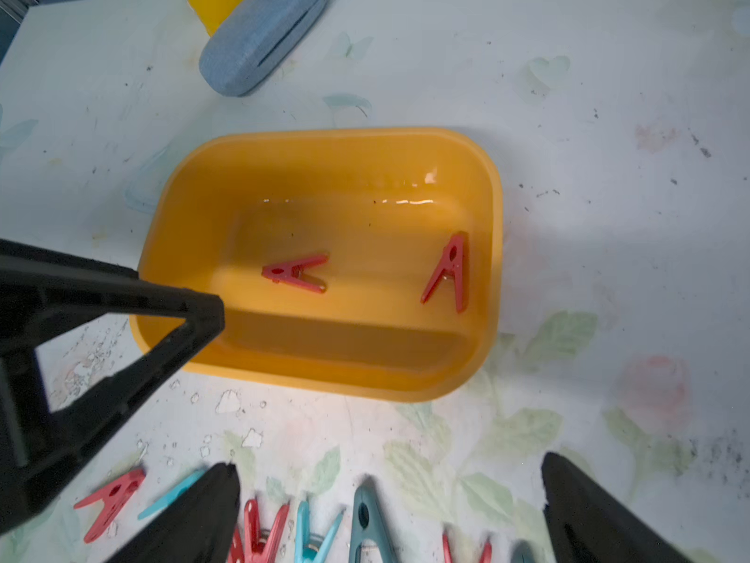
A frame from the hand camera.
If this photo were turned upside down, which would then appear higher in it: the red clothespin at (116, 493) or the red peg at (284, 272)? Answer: The red clothespin.
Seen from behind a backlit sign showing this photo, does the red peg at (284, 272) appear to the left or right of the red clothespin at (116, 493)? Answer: Left.
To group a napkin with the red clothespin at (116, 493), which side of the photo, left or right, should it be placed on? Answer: Left.
